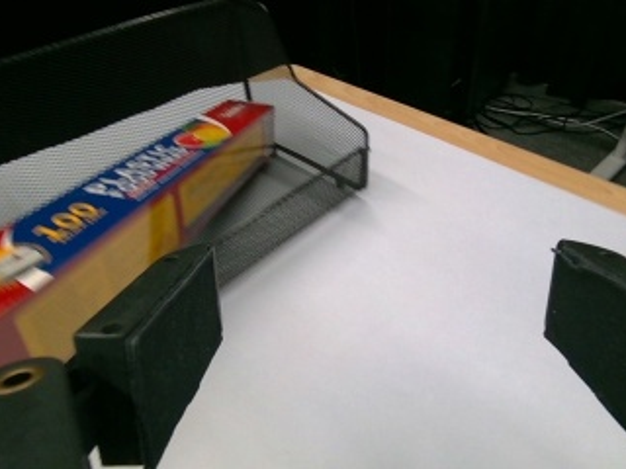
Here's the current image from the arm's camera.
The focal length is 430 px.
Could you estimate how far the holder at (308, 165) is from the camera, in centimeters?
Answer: Roughly 46.7 centimetres from the viewpoint.
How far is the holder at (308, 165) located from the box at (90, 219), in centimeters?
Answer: Around 25.0 centimetres, point to point.
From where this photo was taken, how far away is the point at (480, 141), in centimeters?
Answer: Looks like 50.8 centimetres.
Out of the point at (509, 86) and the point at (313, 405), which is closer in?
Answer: The point at (313, 405), by the look of it.
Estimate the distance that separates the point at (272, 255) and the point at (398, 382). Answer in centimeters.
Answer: They're about 15.4 centimetres apart.
